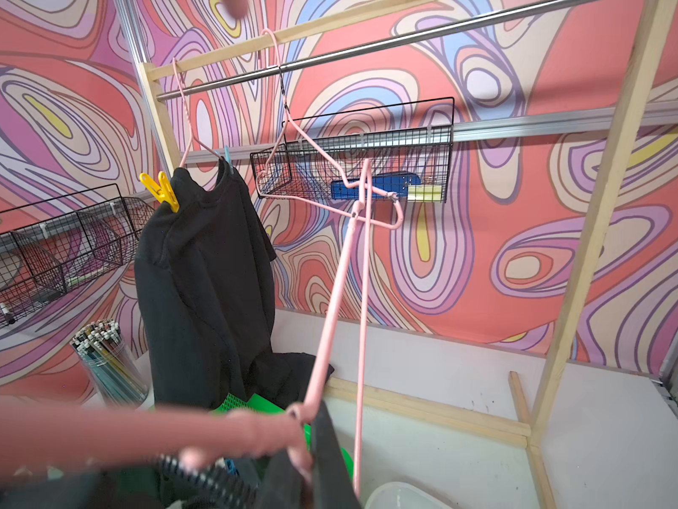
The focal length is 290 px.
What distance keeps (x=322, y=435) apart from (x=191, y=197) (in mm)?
381

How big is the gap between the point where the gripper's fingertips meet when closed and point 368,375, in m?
0.597

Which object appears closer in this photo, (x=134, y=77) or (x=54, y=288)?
(x=54, y=288)

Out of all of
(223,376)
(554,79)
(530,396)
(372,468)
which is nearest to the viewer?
(223,376)

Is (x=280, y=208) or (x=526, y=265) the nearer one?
(x=526, y=265)

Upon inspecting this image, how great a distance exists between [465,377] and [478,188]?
37.3 cm

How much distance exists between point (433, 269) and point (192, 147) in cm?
75.7

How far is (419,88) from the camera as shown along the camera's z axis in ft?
1.907

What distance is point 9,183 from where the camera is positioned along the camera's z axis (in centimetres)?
51.1

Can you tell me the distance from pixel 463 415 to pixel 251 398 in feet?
1.277

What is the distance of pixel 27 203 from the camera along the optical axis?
53.8 centimetres

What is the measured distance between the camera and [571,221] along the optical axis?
593 mm

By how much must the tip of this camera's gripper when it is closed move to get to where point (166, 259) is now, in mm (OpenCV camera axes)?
(-191, -45, 215)

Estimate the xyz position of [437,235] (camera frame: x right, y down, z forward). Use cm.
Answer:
(22.4, -4.1, 69.1)

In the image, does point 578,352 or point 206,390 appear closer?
point 206,390

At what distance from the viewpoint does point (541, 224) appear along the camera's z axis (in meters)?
0.612

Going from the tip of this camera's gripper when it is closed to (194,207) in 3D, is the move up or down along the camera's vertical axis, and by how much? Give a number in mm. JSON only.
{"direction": "up", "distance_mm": 114}

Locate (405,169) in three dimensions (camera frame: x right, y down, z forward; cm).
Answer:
(13.8, -17.1, 63.0)

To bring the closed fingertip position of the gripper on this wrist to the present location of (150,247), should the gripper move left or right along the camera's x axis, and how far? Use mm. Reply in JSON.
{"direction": "left", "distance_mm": 202}

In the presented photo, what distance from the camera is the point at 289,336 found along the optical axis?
30.70 inches

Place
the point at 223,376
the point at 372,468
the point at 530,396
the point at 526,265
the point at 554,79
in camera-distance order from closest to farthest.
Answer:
the point at 223,376 → the point at 372,468 → the point at 554,79 → the point at 530,396 → the point at 526,265

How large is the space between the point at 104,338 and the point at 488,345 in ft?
2.778

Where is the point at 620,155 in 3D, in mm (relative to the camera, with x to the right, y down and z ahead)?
(272, -90, 308)

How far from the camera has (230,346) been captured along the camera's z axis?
39.6cm

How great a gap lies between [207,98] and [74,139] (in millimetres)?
329

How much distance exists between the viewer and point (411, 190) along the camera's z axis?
0.480m

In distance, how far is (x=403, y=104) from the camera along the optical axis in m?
0.551
